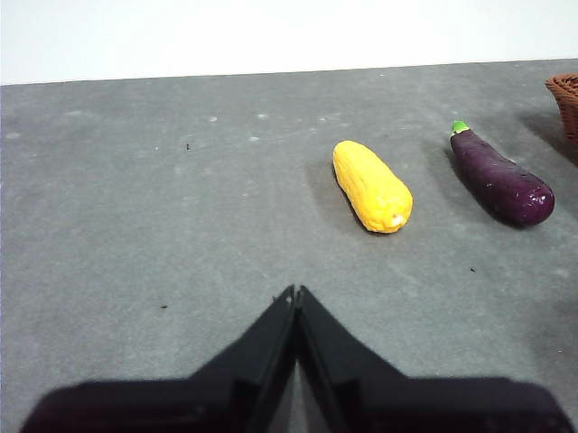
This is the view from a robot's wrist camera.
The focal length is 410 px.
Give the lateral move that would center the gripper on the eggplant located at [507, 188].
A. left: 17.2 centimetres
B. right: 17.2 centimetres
B. right: 17.2 centimetres
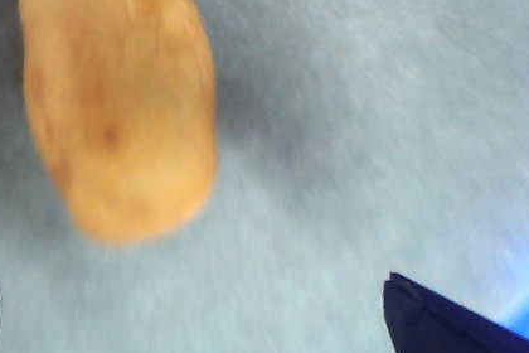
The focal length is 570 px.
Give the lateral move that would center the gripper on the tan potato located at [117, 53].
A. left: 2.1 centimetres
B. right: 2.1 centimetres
A. left: 2.1 centimetres
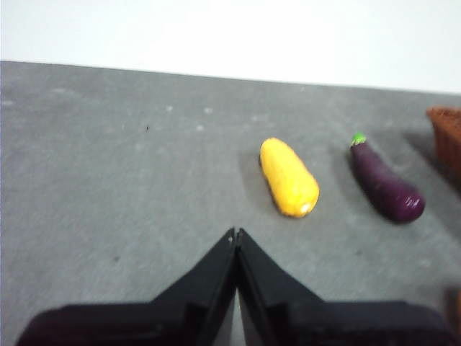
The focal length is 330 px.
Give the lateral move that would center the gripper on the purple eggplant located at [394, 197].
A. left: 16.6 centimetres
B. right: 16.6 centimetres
B. right: 16.6 centimetres
